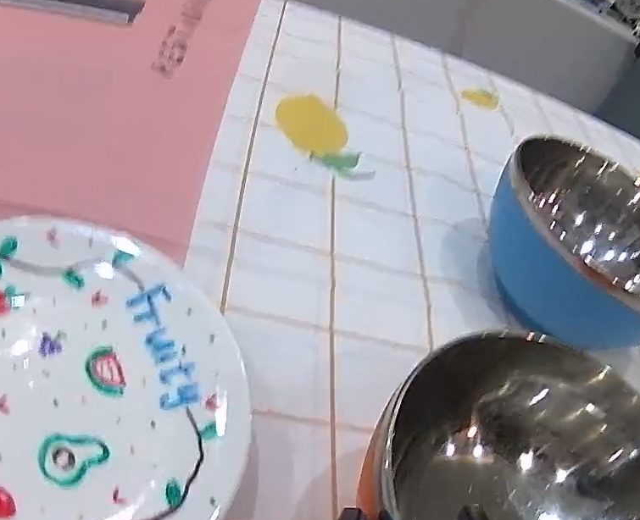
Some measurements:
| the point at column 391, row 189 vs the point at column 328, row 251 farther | the point at column 391, row 189 |
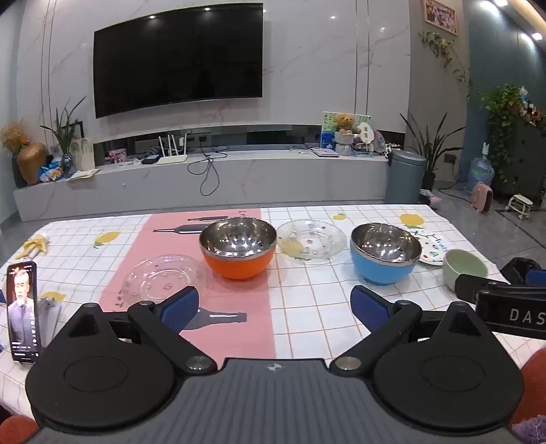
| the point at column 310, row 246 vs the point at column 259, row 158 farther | the point at column 259, row 158 |
